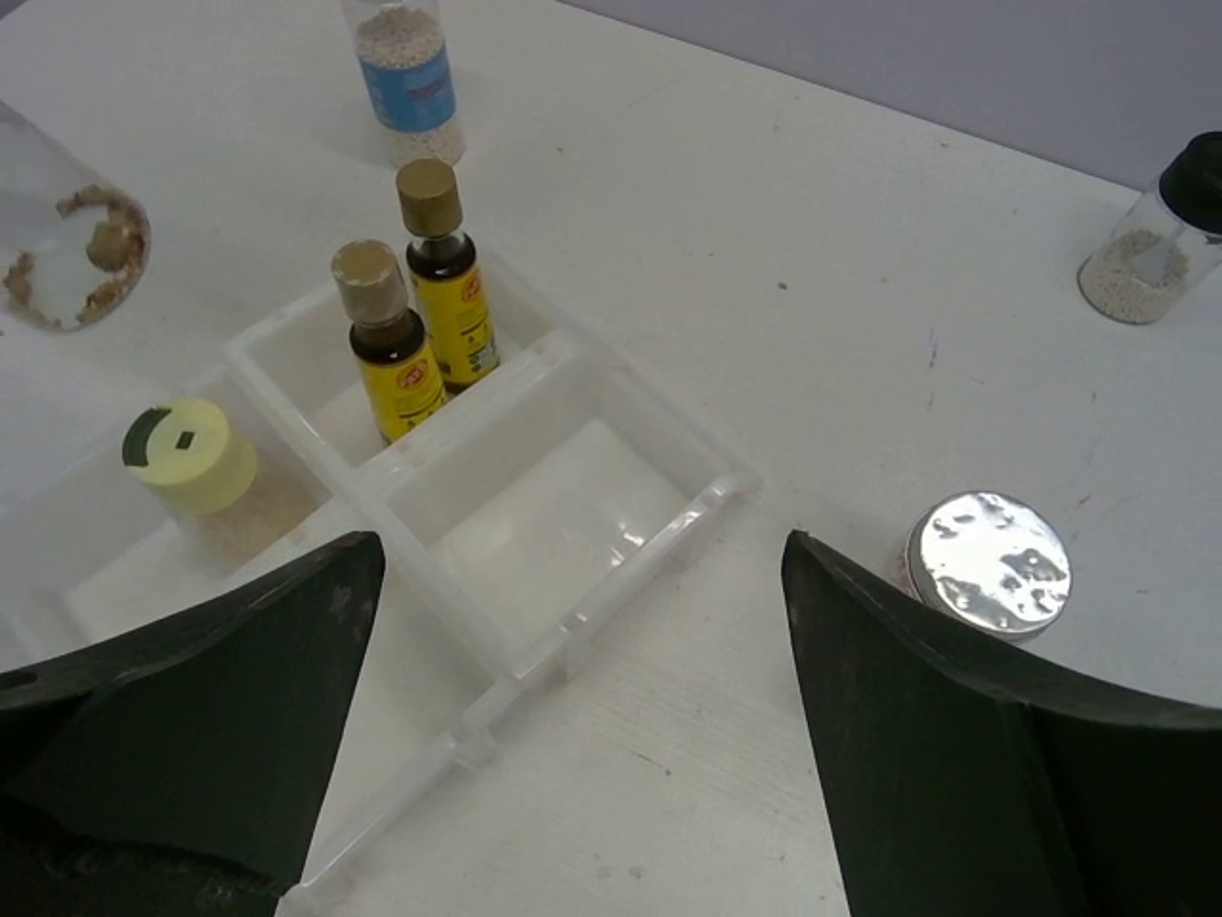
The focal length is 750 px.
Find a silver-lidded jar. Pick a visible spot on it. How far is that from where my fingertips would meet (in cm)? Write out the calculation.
Where the fingertips would meet: pixel (579, 553), depth ≈ 14.9 cm
Silver-lidded jar: pixel (986, 562), depth ≈ 27.4 cm
Ahead = object depth - fingertip depth = 27.4 - 14.9 = 12.5 cm
Right of the fingertips ≈ 14.4 cm
Down from the fingertips ≈ 1.8 cm
Straight-line distance = √(ahead² + right² + down²) = √(12.5² + 14.4² + 1.8²) = 19.2 cm
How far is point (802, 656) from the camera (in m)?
0.137
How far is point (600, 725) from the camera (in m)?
0.389
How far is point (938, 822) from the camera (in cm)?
8.1
